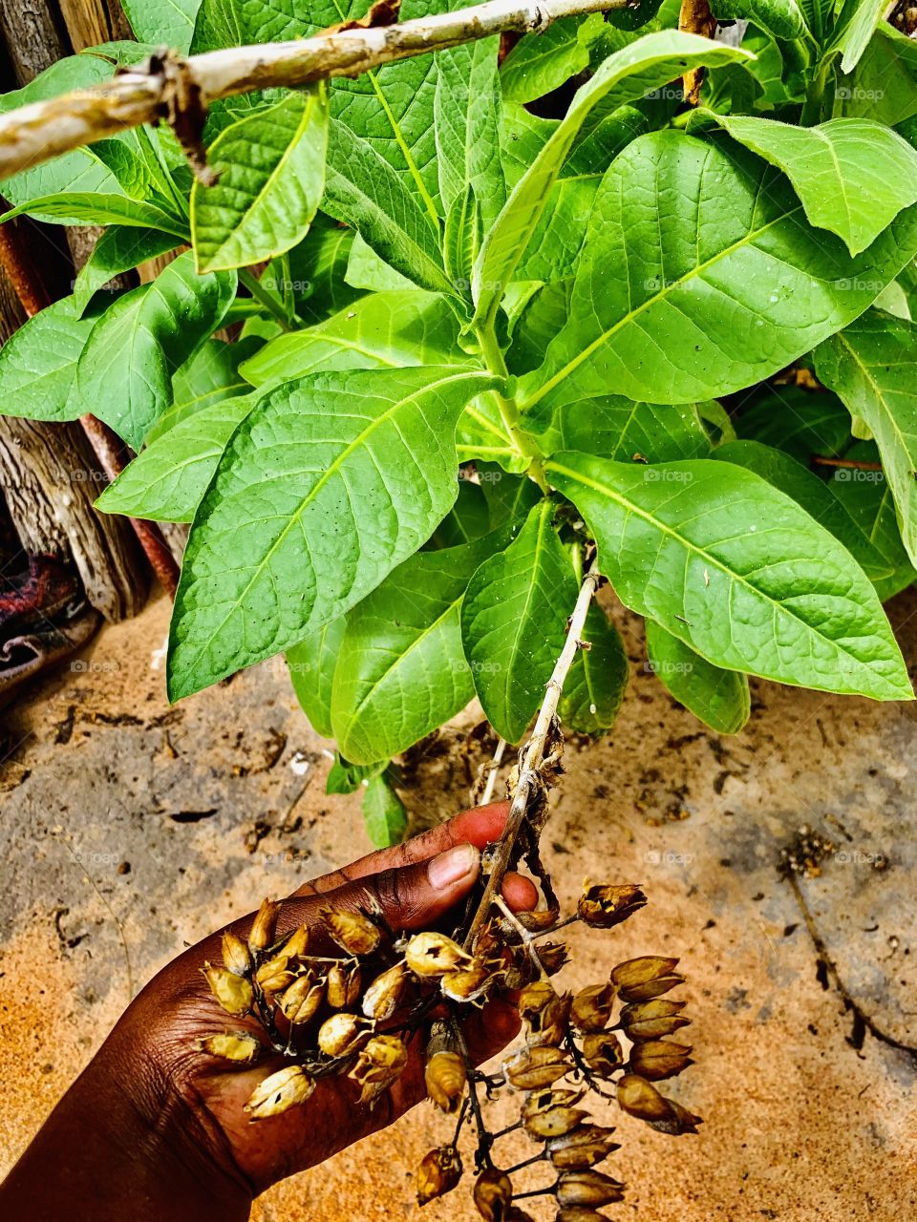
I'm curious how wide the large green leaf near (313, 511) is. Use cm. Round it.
approx. 7 centimetres
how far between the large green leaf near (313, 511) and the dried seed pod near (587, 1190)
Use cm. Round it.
approx. 23 centimetres
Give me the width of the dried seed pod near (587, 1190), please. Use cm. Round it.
approx. 1 centimetre
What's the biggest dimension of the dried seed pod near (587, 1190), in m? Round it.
approx. 0.02 metres
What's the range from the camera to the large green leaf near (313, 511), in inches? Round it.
approx. 16 inches
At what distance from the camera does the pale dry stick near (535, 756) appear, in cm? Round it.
approx. 40 centimetres
